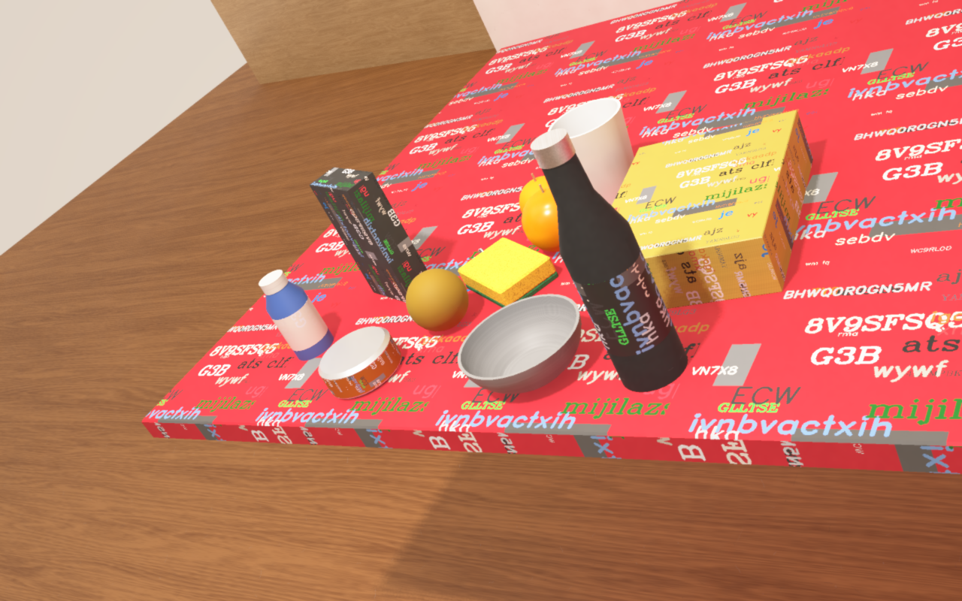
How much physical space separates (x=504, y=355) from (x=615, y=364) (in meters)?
0.151

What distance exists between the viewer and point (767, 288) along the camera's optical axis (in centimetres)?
89.6

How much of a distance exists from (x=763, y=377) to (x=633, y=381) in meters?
0.107

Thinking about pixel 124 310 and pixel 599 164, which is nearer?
pixel 599 164

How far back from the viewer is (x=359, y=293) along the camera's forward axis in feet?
4.188

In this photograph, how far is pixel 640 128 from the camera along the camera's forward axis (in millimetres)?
1308

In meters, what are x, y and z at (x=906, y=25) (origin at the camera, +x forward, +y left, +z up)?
(1.213, -0.500, 0.323)

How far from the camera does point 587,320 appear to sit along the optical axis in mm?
995

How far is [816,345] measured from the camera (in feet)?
2.677

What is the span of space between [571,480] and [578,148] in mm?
906

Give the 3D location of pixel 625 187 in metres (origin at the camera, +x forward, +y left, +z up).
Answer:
(1.054, -0.148, 0.116)

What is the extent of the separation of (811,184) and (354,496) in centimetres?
137.4

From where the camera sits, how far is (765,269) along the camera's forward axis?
0.885 m

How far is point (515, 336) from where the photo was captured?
0.996 m

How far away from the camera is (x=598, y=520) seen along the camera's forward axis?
5.790 feet

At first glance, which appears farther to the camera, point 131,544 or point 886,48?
point 131,544

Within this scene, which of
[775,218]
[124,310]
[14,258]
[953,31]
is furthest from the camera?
[14,258]
